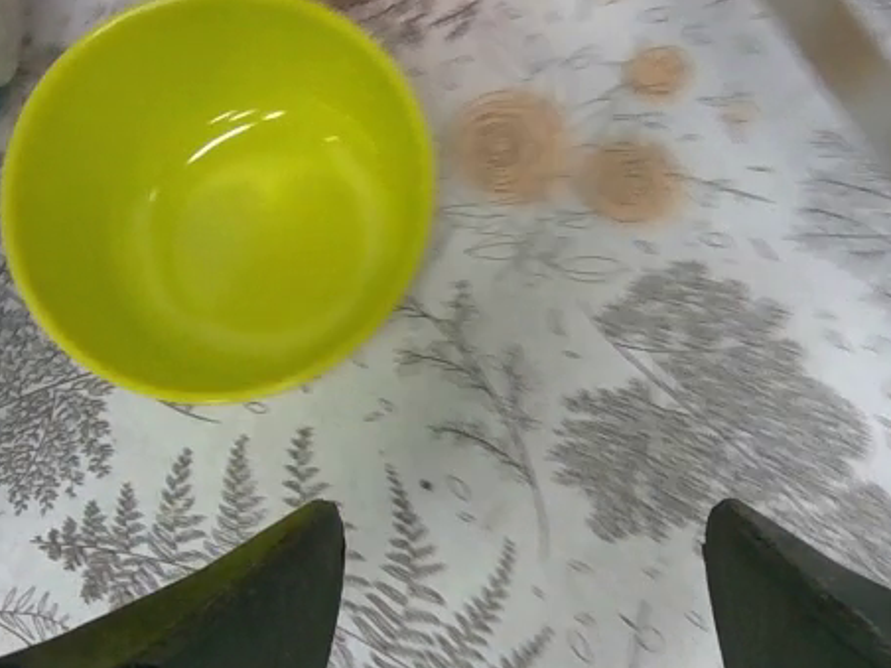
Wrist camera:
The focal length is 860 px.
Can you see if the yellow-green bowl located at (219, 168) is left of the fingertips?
yes
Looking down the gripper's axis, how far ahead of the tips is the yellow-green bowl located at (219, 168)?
The approach-axis offset between the TCP and the yellow-green bowl located at (219, 168) is 14.6 centimetres.
